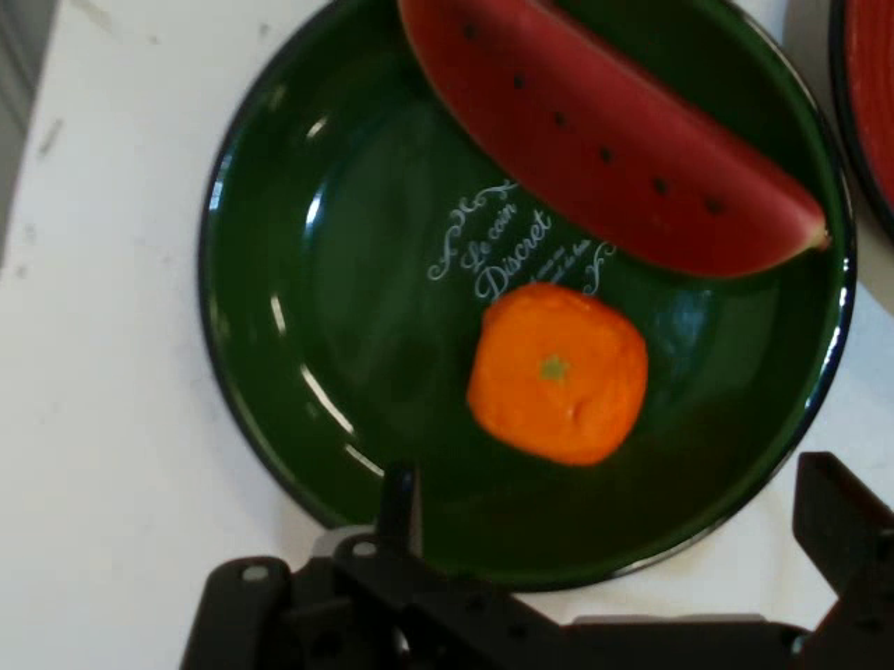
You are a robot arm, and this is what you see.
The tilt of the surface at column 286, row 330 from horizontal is 37 degrees.
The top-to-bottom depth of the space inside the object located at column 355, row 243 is 1.3 in.
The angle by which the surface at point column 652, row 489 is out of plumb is 45 degrees.
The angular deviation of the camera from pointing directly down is 10 degrees.
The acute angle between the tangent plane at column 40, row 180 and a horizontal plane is 0 degrees.
